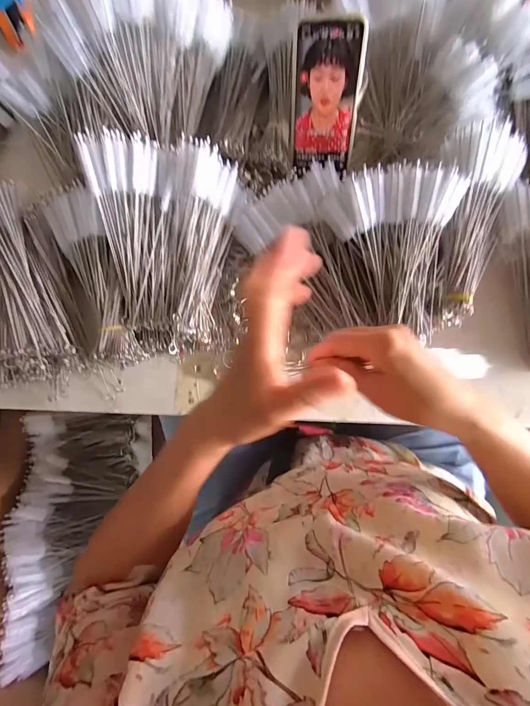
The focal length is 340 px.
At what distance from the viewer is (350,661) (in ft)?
0.558

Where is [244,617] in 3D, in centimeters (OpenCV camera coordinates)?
(-1.3, 16.3, 20.7)

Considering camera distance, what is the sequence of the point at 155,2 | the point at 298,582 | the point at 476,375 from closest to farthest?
the point at 298,582 → the point at 476,375 → the point at 155,2

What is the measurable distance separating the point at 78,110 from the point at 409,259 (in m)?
0.435

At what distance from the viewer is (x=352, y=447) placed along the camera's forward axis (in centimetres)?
43.8

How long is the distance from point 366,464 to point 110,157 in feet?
1.352

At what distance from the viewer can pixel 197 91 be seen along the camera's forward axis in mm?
436

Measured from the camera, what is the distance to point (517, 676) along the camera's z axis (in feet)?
0.484

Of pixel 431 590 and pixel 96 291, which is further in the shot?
pixel 96 291

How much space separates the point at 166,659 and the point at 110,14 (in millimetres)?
570

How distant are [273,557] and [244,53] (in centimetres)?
59.7

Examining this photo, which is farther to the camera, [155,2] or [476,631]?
[155,2]

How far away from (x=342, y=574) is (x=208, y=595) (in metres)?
0.092

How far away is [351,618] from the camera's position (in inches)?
7.08

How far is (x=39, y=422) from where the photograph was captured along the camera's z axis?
733 mm

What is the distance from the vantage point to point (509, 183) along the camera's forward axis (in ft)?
1.246

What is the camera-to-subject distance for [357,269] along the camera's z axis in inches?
15.79

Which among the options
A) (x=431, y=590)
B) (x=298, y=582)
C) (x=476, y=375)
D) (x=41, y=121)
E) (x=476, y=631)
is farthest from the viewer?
(x=41, y=121)

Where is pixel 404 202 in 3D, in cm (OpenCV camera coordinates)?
(15.1, -16.3, 36.3)

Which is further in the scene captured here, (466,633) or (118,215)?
(118,215)

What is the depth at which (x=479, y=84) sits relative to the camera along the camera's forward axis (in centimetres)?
40.6

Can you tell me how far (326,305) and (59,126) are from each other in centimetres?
40.3

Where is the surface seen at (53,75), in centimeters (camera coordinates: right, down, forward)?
(-25.3, -33.2, 40.2)
